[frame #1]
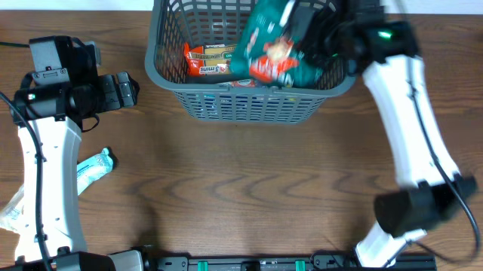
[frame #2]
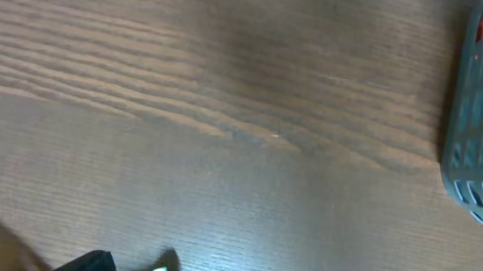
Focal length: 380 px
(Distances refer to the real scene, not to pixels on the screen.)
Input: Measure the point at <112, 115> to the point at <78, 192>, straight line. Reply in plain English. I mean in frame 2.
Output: Around 6.8 cm.
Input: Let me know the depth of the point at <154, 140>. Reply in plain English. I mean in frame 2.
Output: I'd say 32.8 cm.
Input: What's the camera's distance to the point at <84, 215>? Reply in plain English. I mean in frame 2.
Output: Depth: 32.3 cm.
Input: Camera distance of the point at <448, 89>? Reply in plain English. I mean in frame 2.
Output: The camera is 32.4 cm from the point at <448, 89>.
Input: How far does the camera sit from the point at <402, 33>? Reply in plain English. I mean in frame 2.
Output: It's 33.1 cm away.
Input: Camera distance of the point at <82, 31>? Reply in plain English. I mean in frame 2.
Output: The point at <82, 31> sits about 34.2 cm away.
